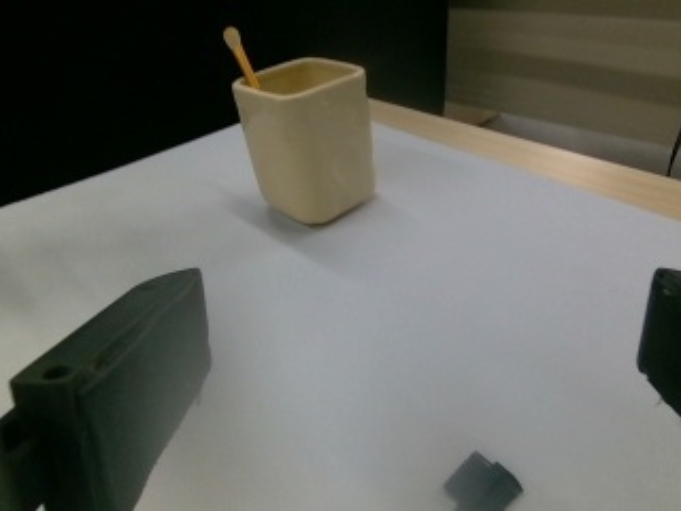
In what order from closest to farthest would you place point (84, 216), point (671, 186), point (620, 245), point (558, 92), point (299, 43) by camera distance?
point (620, 245)
point (671, 186)
point (84, 216)
point (299, 43)
point (558, 92)

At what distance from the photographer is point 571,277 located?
11.42 inches

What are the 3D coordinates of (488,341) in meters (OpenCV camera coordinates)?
(0.086, 0.050, 0.260)

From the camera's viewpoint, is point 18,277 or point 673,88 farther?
point 673,88

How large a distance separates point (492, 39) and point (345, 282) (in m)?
1.417

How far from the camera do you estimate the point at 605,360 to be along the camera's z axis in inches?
9.25

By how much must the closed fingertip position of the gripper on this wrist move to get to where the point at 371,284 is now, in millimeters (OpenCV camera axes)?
(3, 13, 205)

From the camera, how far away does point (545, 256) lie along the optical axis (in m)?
0.311

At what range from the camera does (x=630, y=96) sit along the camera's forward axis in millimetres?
1235

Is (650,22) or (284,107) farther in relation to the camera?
(650,22)

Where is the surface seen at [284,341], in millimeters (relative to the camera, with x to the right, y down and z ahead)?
(-34, 53, 287)

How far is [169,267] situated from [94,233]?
11.1cm

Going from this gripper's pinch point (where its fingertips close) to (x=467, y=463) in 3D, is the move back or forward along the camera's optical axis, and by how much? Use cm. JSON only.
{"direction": "forward", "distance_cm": 9.3}

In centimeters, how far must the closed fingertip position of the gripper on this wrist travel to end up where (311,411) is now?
15.5

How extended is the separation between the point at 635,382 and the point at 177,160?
496 millimetres

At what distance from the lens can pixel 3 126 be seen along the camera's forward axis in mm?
719

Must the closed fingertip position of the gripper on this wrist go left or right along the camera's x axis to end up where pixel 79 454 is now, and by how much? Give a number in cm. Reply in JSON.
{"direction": "left", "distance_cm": 5.1}

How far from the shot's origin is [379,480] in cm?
20.7

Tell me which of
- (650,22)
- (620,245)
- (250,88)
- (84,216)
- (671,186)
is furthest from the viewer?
(650,22)

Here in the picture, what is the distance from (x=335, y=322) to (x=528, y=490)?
14.4 centimetres

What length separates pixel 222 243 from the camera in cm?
38.6

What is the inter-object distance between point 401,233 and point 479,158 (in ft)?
0.471

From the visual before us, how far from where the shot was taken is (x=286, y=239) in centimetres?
37.8

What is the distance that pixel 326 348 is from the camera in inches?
10.90

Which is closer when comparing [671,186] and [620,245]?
[620,245]

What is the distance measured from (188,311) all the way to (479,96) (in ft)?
5.532

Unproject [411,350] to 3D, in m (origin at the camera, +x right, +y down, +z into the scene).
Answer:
(0.042, 0.055, 0.264)
